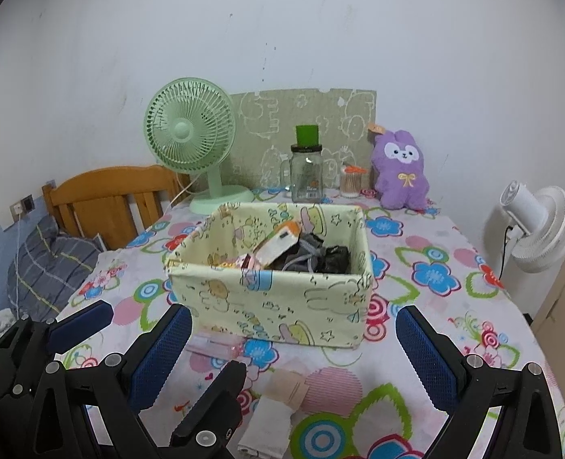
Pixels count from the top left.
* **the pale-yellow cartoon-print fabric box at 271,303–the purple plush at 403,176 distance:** 45.8 cm
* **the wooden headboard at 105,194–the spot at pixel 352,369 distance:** 99.5 cm
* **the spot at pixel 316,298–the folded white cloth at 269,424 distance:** 11.7 cm
